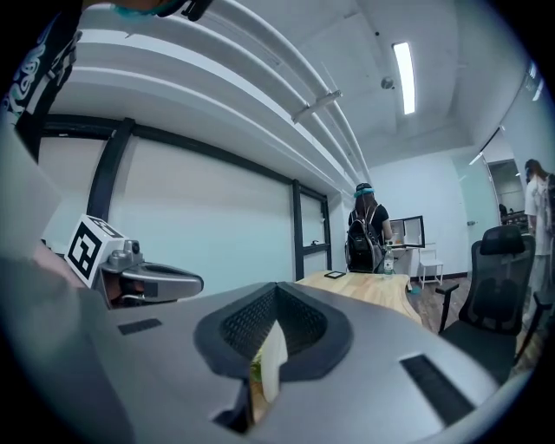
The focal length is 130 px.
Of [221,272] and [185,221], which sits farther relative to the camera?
[221,272]

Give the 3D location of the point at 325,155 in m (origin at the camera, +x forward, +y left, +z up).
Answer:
(1.516, -0.600, 0.803)

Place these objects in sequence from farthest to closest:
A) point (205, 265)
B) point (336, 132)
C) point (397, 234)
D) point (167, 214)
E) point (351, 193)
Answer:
1. point (351, 193)
2. point (336, 132)
3. point (397, 234)
4. point (205, 265)
5. point (167, 214)

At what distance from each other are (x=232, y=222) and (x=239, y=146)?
2.051 ft

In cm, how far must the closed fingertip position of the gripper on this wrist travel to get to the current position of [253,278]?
114.7

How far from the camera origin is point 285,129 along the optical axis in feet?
3.518

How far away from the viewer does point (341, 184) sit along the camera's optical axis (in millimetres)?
2343

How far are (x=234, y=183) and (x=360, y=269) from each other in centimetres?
140.4

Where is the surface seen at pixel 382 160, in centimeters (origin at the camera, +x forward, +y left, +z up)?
(241.3, -243.0, 134.5)

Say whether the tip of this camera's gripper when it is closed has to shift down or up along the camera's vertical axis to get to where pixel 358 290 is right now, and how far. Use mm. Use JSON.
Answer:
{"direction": "down", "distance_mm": 380}

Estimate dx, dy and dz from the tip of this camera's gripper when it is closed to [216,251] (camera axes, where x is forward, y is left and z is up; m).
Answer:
(0.810, 0.464, -0.200)

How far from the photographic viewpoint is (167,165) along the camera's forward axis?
70.9 cm

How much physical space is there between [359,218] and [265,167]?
3.516 feet

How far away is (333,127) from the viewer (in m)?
2.173

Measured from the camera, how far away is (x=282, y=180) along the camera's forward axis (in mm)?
1506

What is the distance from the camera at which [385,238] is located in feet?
3.483

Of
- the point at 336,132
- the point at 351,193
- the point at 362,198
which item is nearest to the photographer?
the point at 362,198

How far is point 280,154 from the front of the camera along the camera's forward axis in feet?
3.584

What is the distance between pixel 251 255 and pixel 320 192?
157.1 centimetres

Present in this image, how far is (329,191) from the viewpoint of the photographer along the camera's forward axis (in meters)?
2.043

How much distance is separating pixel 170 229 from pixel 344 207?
2426mm

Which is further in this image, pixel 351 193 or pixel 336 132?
pixel 351 193

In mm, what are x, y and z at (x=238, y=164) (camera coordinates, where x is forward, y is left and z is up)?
(1119, 363, 498)

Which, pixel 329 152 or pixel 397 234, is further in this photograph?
pixel 397 234

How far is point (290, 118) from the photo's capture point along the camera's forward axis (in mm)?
1007

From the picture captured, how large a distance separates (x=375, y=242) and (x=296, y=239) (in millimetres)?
830

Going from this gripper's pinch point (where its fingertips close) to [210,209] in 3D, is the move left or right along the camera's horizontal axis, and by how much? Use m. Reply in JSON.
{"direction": "left", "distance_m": 0.512}
